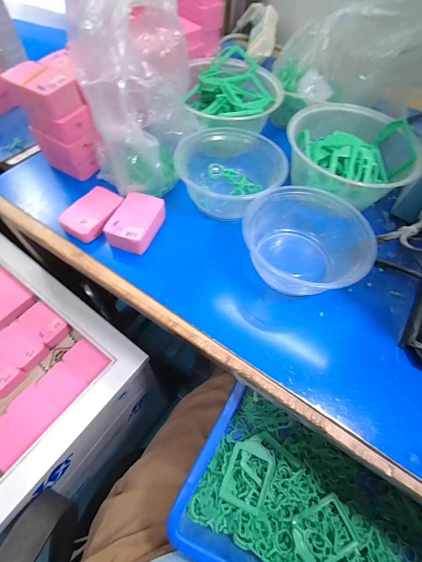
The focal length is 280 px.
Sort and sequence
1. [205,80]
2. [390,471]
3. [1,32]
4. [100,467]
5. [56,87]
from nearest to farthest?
1. [390,471]
2. [56,87]
3. [205,80]
4. [1,32]
5. [100,467]

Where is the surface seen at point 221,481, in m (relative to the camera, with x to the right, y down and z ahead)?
(0.012, 0.242, 0.338)

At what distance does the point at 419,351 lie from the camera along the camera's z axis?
27.9 cm

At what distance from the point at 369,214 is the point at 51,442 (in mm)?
532

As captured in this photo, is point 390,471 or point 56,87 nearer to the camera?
point 390,471

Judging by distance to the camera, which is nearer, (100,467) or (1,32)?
(1,32)

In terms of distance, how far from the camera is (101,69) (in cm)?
23.6

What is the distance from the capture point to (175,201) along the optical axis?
0.38m

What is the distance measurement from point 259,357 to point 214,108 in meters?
0.34

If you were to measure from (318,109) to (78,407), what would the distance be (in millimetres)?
526

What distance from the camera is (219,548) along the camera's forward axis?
29.6 cm

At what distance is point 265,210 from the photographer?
32.9 centimetres

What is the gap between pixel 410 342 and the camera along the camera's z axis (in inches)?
11.20

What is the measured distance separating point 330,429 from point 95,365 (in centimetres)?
33.0

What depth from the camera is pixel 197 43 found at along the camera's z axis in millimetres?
453

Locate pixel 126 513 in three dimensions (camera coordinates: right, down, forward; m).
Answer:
(-0.109, 0.300, 0.361)

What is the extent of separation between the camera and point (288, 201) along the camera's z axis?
1.102ft

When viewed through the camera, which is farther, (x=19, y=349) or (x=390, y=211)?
(x=19, y=349)

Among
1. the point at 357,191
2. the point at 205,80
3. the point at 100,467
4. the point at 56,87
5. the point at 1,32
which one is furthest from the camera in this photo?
the point at 100,467

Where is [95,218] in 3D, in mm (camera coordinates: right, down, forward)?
(-139, -75, 337)

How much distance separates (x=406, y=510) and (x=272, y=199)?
39.2cm

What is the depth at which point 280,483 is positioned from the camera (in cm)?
33.1

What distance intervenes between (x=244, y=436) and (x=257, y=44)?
686mm
